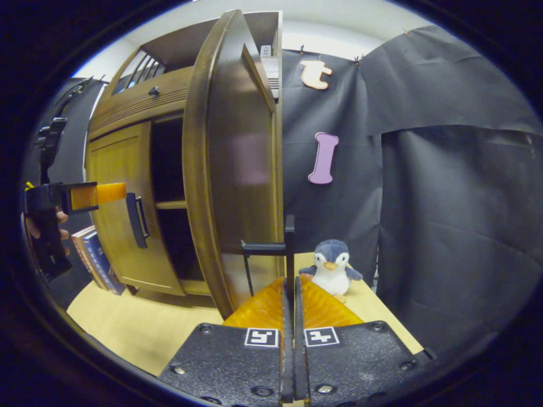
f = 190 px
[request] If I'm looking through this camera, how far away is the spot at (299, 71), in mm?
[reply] 787 mm from the camera.
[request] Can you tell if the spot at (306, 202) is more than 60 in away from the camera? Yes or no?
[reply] No
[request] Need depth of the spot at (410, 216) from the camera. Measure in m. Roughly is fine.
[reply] That's 0.56 m.
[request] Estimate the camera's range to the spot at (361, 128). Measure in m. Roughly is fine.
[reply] 0.84 m.
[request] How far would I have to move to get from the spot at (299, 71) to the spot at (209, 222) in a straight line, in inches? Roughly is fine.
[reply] About 45 in apart.
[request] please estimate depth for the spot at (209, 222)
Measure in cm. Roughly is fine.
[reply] 10 cm.
